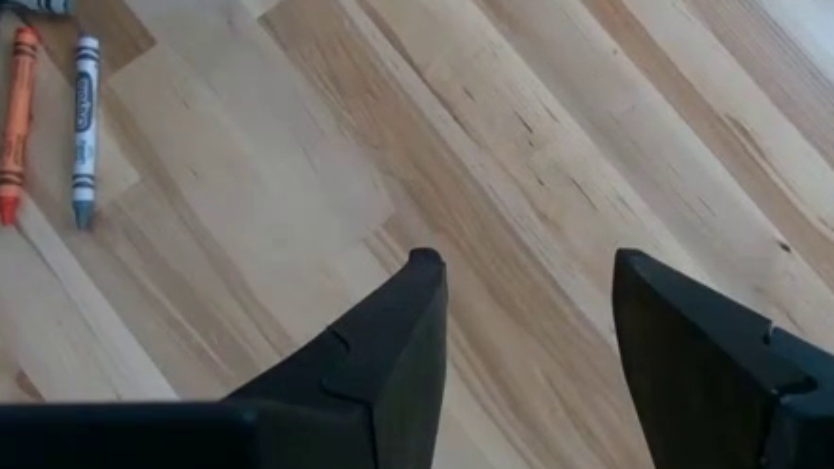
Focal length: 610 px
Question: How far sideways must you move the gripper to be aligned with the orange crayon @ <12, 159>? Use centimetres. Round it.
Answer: Best guess: 22 centimetres to the left.

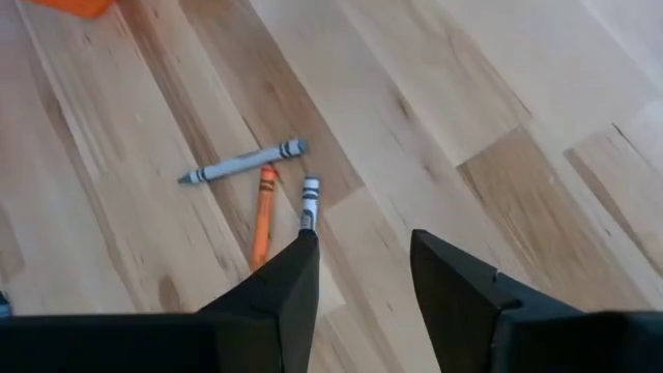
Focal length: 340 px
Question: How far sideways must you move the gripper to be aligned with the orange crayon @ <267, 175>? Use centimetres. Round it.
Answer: Best guess: 5 centimetres to the left.

